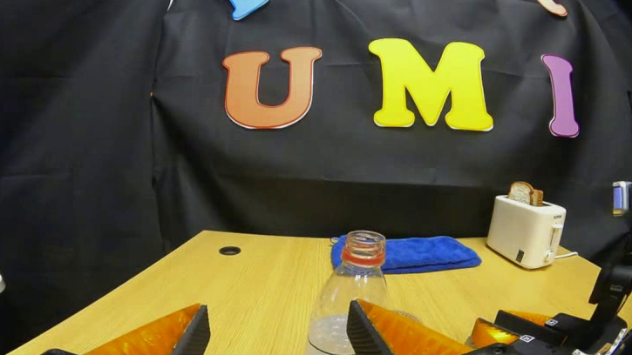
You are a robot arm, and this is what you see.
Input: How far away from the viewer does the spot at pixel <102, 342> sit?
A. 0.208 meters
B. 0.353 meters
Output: A
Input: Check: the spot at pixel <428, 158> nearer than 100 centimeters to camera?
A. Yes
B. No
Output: A
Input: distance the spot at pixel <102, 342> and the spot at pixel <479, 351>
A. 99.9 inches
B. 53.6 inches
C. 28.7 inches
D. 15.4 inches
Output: D
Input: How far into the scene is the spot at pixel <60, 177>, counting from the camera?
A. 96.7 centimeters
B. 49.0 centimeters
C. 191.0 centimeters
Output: B
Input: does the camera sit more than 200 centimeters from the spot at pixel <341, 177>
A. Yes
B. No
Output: B
